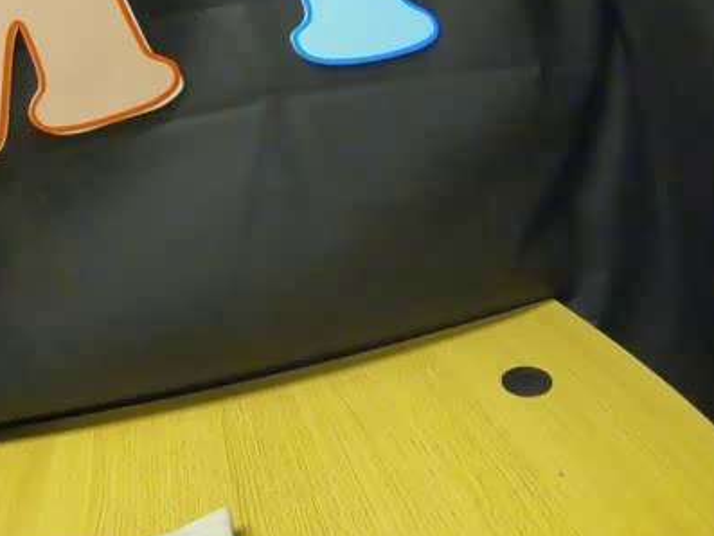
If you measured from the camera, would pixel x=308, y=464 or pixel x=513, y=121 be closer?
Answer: pixel x=308, y=464
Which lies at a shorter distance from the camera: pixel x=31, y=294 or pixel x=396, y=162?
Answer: pixel x=31, y=294
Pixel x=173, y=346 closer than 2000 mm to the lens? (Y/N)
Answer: Y
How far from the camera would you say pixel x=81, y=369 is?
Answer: 594 mm
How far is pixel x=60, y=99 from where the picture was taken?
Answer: 498 mm
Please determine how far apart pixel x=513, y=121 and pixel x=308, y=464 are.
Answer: 505 mm
